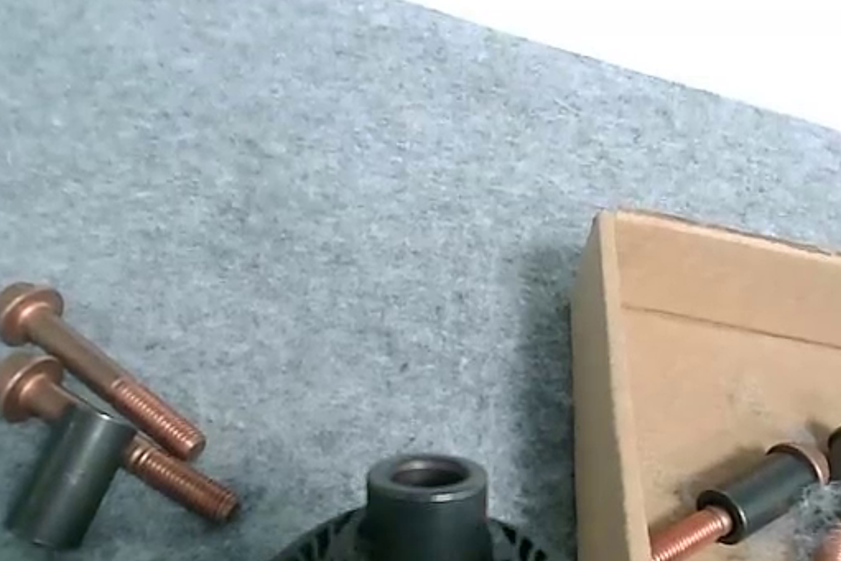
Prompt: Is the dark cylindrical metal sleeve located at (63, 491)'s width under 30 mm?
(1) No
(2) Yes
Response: (2)

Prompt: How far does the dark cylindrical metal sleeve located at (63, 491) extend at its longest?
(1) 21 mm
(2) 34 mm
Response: (2)

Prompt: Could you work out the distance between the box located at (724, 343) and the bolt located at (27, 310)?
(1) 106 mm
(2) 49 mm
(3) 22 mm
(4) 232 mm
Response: (4)

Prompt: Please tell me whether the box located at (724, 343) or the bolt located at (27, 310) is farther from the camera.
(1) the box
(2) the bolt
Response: (1)

